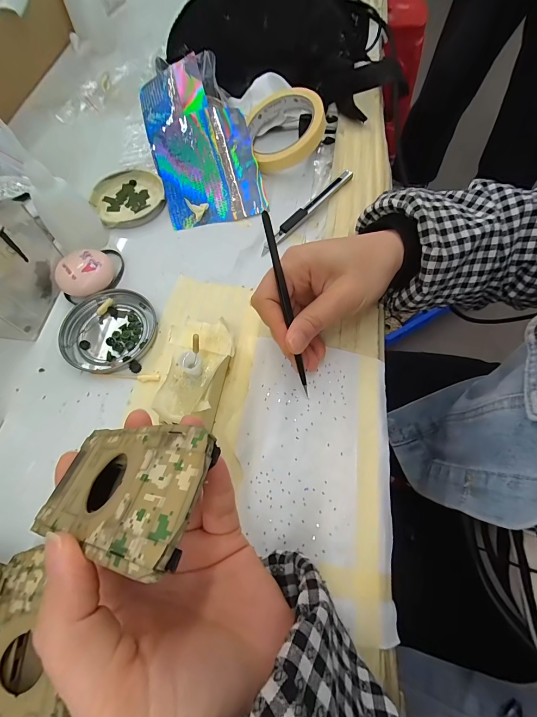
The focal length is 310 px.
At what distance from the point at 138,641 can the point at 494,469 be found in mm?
245

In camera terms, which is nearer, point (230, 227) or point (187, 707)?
point (187, 707)

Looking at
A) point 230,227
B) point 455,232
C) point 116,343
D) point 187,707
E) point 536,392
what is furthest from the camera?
point 230,227

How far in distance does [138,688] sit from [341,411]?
0.18m

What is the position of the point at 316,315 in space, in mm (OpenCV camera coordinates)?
(33, -30, 218)

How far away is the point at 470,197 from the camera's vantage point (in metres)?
0.26

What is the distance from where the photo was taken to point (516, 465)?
21.4 cm

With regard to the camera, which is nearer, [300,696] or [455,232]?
[300,696]

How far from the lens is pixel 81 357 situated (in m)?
0.26

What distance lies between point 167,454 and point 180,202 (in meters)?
0.30

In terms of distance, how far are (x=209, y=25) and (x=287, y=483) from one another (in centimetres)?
56.9

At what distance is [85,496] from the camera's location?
133mm

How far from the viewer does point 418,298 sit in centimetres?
25.0

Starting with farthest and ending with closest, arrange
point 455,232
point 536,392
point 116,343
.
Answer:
1. point 116,343
2. point 455,232
3. point 536,392

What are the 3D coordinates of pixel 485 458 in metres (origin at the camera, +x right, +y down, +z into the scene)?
(0.168, 0.077, 0.242)

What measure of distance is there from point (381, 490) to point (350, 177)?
0.31 metres

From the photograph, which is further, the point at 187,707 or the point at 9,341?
the point at 9,341

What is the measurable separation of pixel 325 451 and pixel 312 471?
0.057 feet

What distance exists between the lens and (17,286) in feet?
0.87

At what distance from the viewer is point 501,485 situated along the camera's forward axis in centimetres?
21.9

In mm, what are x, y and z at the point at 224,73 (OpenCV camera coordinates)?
(-56, -364, 401)

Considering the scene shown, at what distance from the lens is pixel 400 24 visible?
46.54 inches

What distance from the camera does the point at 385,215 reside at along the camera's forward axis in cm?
26.1
